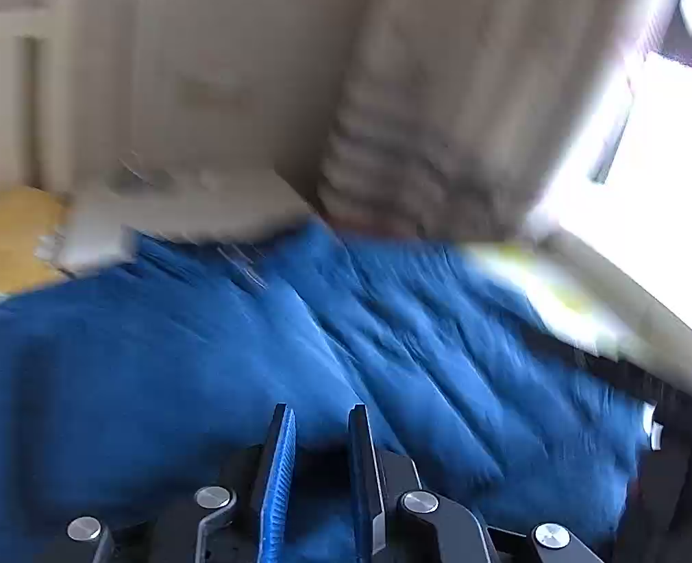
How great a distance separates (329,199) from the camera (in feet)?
3.135

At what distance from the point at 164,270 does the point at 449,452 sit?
243mm

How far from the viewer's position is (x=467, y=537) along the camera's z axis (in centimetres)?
6.3

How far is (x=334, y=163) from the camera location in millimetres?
940

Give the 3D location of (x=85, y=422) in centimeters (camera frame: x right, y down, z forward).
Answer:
(-11.7, 6.1, 15.6)

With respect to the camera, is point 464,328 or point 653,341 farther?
point 653,341

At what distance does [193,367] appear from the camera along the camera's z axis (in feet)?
0.681

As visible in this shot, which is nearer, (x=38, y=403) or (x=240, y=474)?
(x=240, y=474)

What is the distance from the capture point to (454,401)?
0.260 m

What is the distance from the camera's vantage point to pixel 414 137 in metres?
0.844

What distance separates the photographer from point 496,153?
0.660 metres

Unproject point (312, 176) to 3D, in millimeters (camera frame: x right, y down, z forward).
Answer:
(-95, -301, 1188)

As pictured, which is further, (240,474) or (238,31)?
(238,31)

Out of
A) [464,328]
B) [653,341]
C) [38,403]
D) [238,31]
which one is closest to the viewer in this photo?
[38,403]

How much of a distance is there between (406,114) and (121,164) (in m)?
0.674

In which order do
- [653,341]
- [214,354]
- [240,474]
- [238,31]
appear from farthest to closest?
[238,31]
[653,341]
[214,354]
[240,474]

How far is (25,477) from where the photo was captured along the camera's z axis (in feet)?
0.405

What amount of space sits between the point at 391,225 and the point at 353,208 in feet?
0.296

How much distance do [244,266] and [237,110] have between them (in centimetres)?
80.0

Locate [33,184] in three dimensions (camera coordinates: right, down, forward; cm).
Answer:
(-73.4, -24.9, 78.5)

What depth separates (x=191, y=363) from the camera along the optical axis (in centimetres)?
21.1

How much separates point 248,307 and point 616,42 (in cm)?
56.2

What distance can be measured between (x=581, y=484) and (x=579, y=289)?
0.407m
